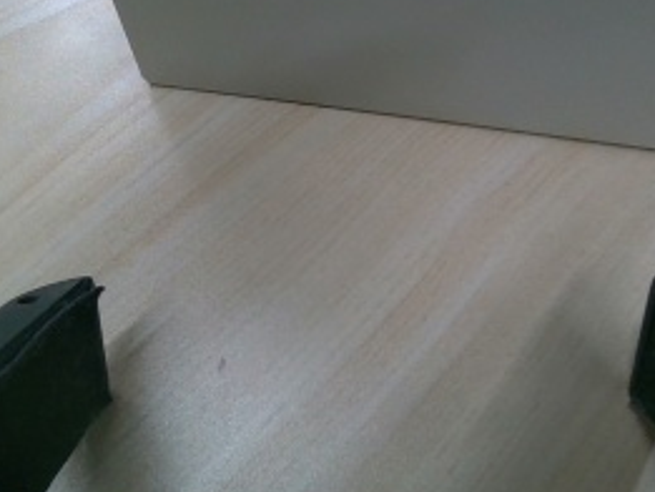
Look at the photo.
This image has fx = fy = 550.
1. closer to camera: the spot at (585, 448) or the spot at (8, 129)?
spot at (585, 448)
2. I want to know how far the spot at (79, 490) is from the camera. [m]
0.089
3. Find the distance between the spot at (184, 252) and the camera. [m]
0.111
4. How much is the distance from the spot at (184, 252) to the spot at (8, 129)? [m]
0.055
5. So how far away from us is the spot at (191, 342) in this picture? [m]
0.102
6. What is the distance between the camera and the spot at (377, 397)? [m]
0.098
7. quick q: the spot at (623, 21) under 0.04m from the cam? Yes or no?
no
